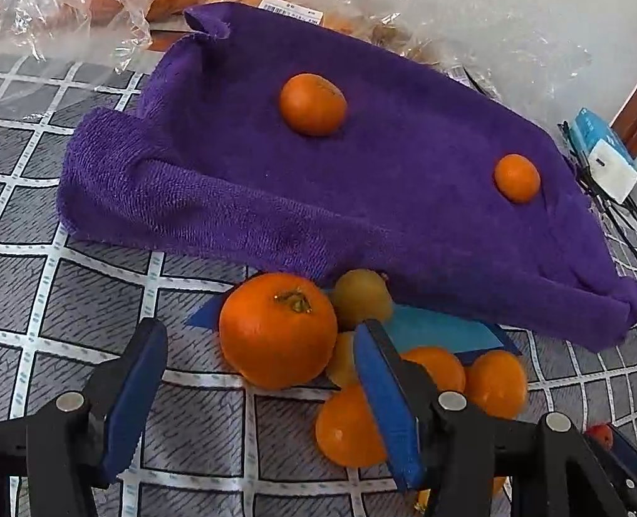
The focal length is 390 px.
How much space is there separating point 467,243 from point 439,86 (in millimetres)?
157

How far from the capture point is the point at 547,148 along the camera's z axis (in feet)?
1.06

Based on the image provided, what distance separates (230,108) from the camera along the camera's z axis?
8.46 inches

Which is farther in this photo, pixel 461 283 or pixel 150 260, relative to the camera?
pixel 461 283

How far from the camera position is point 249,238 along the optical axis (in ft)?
0.50

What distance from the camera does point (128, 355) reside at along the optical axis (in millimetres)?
87

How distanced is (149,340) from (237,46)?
0.766 feet

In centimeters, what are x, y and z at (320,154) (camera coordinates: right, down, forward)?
(0.2, -6.0, 22.0)

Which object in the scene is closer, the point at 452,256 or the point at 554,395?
the point at 452,256

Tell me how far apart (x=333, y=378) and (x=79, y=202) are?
122 mm

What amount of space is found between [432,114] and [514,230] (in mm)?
124

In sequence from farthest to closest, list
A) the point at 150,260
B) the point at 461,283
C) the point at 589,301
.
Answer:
the point at 589,301, the point at 461,283, the point at 150,260

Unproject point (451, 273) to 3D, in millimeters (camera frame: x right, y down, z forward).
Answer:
(62, 8, 170)

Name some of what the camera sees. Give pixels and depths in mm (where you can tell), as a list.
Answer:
- big orange (278, 330): 122 mm
- red fruit (600, 433)

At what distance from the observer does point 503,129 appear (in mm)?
321

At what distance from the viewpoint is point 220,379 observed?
13.3 cm

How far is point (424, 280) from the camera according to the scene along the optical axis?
171mm

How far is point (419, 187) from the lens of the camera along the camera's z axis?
0.24m
